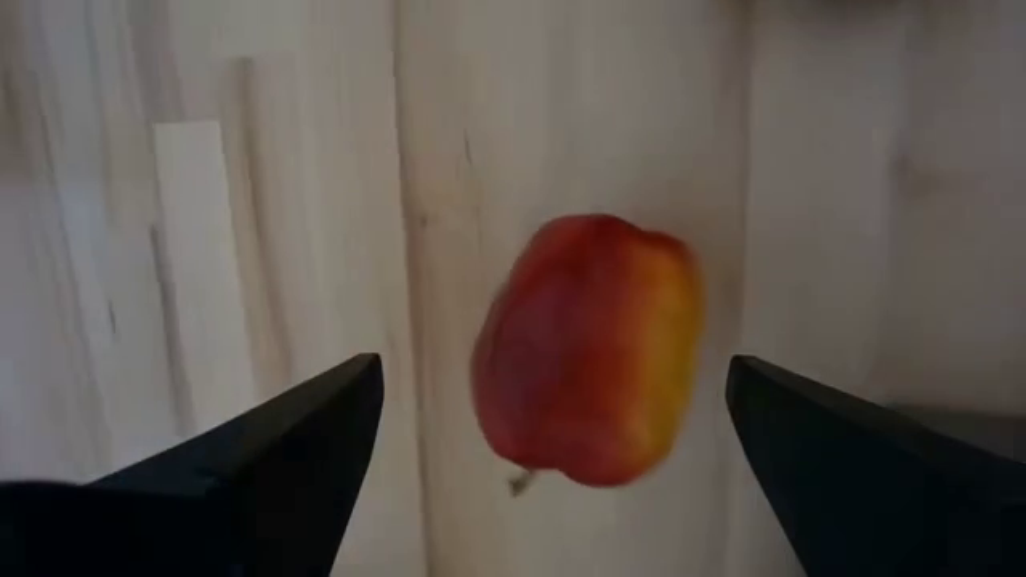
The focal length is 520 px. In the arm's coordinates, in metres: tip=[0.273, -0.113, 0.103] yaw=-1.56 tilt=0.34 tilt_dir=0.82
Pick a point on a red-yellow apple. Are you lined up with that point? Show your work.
Red-yellow apple: at (592, 353)
Going straight down, the gripper lands at: (592, 336)
Offset right in the picture ~ 0.000 m
Offset up in the picture ~ -0.006 m
Picture right, in the arm's axes = (cos(yaw), sin(yaw)) = (cos(-1.56), sin(-1.56)) = (0.011, -1.000)
Picture up, in the arm's axes = (-sin(yaw), cos(yaw)) = (1.000, 0.011)
Move = offset right * picture right + offset up * picture up = 0.000 * (0.011, -1.000) + (-0.006) * (1.000, 0.011) = (-0.006, 0.000) m
Goal = tip + move = (0.273, -0.113) + (-0.006, 0.000) = (0.267, -0.113) m
Length of the move = sqrt((-0.006)**2 + 0.000**2) = 0.006 m
Lined up (within 0.02 m)? 0.006 < 0.02, so yes
